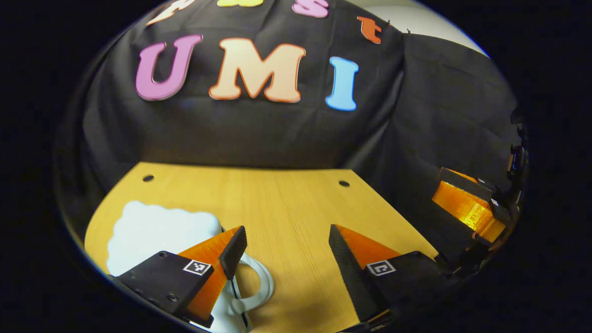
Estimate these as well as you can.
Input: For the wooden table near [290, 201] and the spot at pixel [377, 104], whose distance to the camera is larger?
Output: the spot at pixel [377, 104]
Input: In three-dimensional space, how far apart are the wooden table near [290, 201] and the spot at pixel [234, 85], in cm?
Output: 46.8 cm
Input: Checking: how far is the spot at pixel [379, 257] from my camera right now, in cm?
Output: 7.7 cm
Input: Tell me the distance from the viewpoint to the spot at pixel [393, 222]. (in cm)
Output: 45.1 cm
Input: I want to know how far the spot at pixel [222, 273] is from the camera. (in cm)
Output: 7.1 cm
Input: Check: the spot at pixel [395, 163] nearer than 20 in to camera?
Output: no
